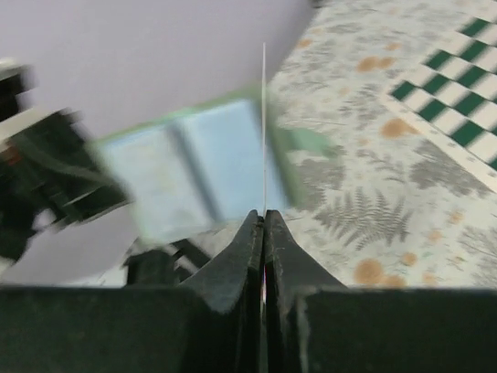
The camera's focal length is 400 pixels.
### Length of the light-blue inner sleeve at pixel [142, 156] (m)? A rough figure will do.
0.10

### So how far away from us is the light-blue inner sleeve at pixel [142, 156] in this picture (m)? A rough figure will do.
0.31

